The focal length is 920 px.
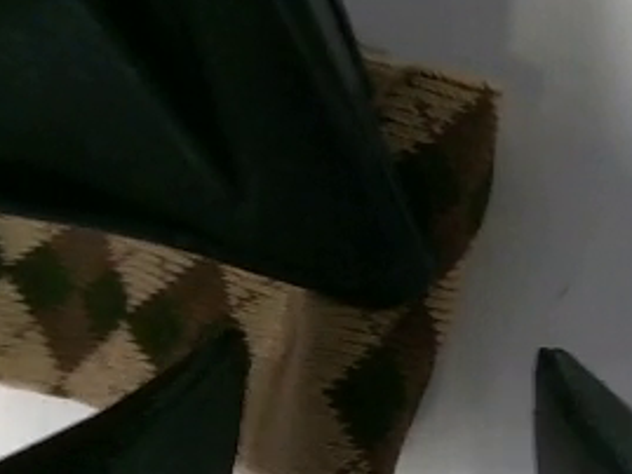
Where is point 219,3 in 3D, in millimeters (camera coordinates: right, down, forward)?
(-11, -29, 116)

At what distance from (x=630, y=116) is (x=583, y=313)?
0.120 feet

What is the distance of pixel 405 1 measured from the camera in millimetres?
173

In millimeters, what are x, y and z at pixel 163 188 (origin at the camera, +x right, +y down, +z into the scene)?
(-21, -7, 135)

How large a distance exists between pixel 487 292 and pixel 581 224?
2.2cm

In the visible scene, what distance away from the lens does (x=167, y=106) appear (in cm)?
12.4

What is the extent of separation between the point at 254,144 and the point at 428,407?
0.07 m

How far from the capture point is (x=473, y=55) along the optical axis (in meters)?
0.17

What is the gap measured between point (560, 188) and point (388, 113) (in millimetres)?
35

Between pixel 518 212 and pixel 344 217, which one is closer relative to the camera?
pixel 344 217

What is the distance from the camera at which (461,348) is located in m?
0.17

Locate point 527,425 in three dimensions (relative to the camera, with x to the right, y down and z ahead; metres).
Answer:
(0.040, 0.036, 0.169)

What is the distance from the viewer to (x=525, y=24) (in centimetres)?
16.5

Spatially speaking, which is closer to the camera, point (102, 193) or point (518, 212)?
point (102, 193)

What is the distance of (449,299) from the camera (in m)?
0.17

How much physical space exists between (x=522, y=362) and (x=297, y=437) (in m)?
0.04

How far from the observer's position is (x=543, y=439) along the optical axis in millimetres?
132

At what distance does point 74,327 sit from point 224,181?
7.8cm

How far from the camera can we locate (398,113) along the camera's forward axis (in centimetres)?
15.7

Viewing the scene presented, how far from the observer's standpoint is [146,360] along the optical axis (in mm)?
194
